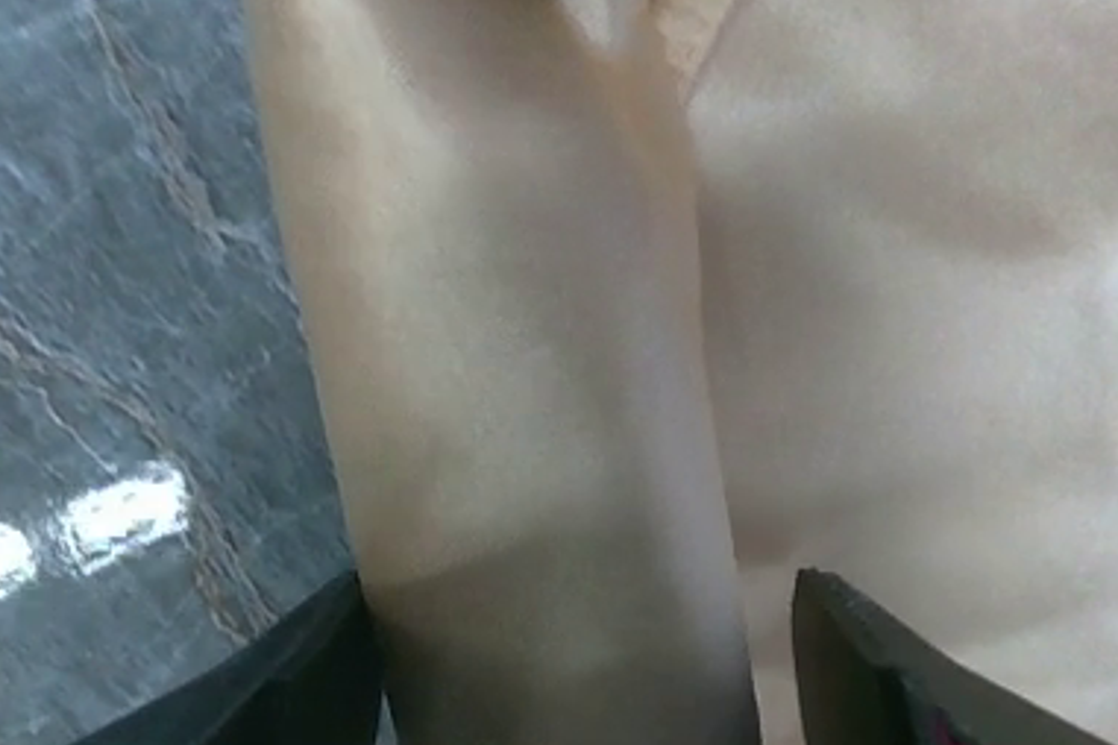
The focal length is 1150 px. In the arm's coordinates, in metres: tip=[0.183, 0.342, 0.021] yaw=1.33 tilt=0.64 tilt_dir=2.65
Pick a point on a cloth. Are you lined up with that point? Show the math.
Cloth: at (1007, 230)
Spot straight below the gripper: (587, 600)
Error right in the picture ≈ 0.060 m
Error up in the picture ≈ 0.047 m
Picture right, in the arm's axes = (cos(yaw), sin(yaw)) = (cos(1.33), sin(1.33)) = (0.238, 0.971)
Picture up, in the arm's axes = (-sin(yaw), cos(yaw)) = (-0.971, 0.238)
Move = error right × picture right + error up × picture up = 0.060 × (0.238, 0.971) + 0.047 × (-0.971, 0.238) = (-0.031, 0.069) m
Goal = tip + move = (0.183, 0.342) + (-0.031, 0.069) = (0.152, 0.411) m
Distance to move = √((-0.031)² + 0.069²) = 0.076 m
Lined up (within 0.02 m)? 0.076 ≥ 0.02, so no
